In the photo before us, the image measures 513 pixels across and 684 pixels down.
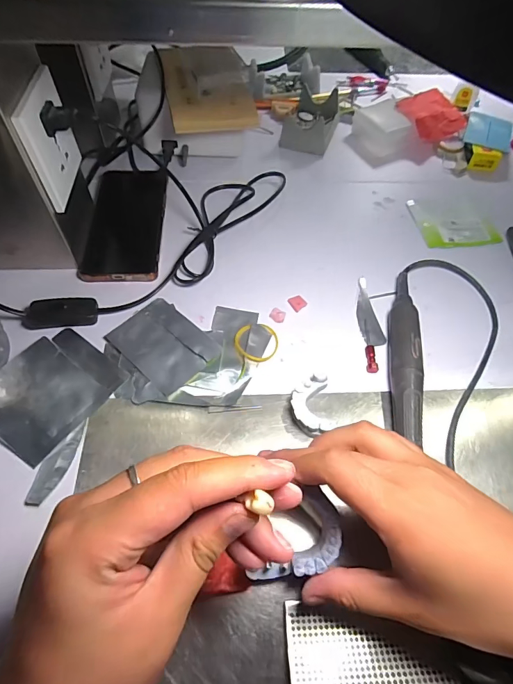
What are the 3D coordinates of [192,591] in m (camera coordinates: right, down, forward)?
(-0.027, 0.107, 0.171)

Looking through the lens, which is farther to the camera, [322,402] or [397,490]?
[322,402]

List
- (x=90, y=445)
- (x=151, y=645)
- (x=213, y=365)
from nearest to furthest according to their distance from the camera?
(x=151, y=645) < (x=90, y=445) < (x=213, y=365)

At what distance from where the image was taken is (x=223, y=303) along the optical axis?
15.70 inches

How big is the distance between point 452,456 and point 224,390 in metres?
0.19

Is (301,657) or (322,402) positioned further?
(322,402)

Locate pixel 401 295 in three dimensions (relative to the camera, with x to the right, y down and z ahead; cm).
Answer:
(14.4, -4.7, 39.5)

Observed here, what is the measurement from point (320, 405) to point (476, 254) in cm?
26.6

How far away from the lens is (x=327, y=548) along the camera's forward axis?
24.4 centimetres

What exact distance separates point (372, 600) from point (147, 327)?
0.905ft

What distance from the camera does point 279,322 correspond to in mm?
387

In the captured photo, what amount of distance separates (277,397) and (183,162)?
341 mm

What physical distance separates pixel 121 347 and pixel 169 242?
14.5 centimetres

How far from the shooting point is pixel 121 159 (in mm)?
525

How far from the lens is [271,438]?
0.32 m

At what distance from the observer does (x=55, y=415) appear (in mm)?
322

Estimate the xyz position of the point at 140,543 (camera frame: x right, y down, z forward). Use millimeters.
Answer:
(-45, 79, 155)

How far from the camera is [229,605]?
0.26 m

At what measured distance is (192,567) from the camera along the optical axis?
0.557 ft

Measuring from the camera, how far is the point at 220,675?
0.790 feet

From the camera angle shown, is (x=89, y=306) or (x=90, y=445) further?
(x=89, y=306)

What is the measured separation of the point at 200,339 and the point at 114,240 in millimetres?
218

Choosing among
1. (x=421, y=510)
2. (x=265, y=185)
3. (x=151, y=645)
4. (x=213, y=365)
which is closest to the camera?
(x=151, y=645)
